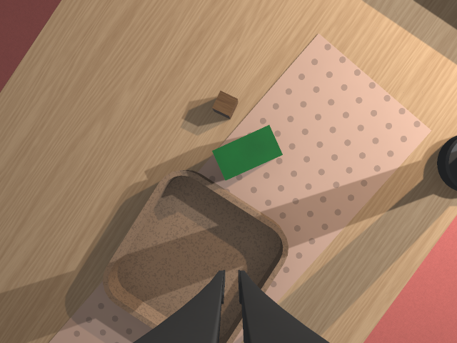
TCP to the block seen at (x=247, y=152) along tool axis: 9.7 inches
gripper lateral delta to the tray seen at (x=193, y=251): Left 2.4 inches
L/R of the block seen at (x=247, y=152) w.r.t. gripper: Right
